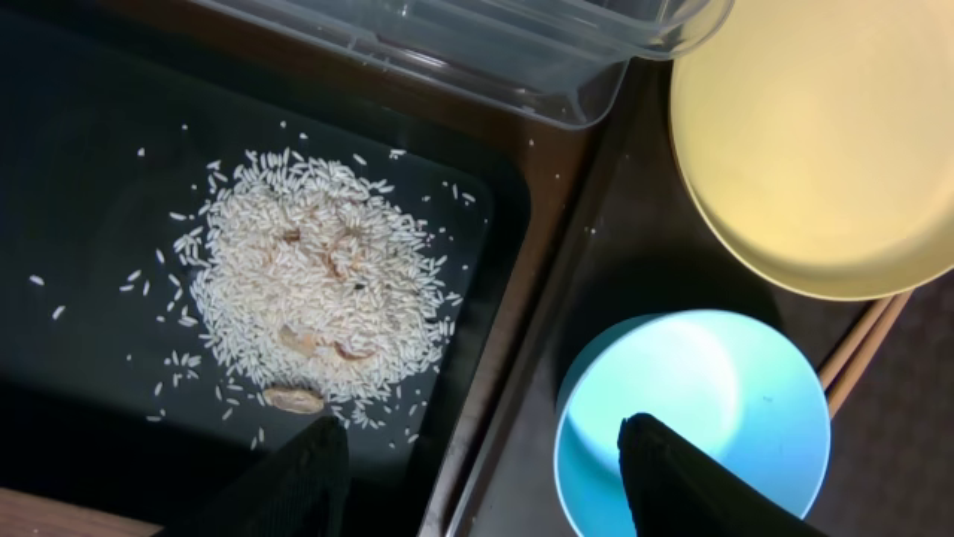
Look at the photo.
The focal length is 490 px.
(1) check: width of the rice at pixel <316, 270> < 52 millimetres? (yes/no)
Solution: no
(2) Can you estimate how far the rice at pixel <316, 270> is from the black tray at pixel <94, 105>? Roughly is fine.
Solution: Roughly 119 millimetres in a straight line.
